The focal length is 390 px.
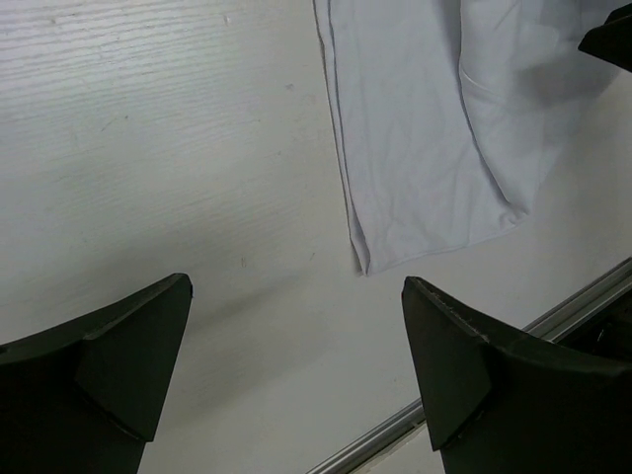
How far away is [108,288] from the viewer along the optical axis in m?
0.23

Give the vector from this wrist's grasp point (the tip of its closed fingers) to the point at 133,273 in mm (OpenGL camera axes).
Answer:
(-101, -3, -85)

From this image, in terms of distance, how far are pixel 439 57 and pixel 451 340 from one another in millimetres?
272

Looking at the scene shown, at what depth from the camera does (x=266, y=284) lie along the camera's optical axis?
0.903 ft

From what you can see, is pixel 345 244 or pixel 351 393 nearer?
pixel 345 244

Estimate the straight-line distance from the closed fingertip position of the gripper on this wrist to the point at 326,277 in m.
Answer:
0.15

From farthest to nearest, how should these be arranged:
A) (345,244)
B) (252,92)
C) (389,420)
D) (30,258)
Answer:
(389,420) > (345,244) > (252,92) > (30,258)

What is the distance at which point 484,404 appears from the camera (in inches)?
3.14

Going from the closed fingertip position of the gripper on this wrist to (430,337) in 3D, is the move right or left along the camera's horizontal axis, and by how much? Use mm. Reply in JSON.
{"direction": "right", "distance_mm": 42}

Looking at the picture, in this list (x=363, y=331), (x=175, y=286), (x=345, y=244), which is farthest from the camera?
(x=363, y=331)

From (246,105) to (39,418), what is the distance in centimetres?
21.1

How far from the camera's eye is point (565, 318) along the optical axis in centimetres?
46.4

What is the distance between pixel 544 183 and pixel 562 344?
21.0 centimetres

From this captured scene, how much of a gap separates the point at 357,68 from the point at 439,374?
0.749ft

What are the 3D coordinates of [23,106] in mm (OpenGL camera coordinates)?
(-145, 68, -194)

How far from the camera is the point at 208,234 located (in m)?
0.25

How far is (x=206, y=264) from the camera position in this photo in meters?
0.25

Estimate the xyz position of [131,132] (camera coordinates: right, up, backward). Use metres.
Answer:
(-0.100, 0.061, -0.218)

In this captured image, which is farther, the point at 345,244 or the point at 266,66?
the point at 345,244

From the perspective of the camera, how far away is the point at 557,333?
45.9 cm

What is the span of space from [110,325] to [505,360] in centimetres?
8.7

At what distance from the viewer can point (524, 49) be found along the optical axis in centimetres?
33.8

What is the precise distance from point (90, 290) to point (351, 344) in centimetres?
19.7

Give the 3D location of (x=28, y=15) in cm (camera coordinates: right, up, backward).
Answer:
(-13.7, 11.0, -18.8)

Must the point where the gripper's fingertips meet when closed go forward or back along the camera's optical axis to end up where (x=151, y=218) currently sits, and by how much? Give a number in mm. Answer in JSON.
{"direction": "forward", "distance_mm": 83}

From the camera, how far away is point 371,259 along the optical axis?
0.31 m

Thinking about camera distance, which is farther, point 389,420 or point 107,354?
point 389,420
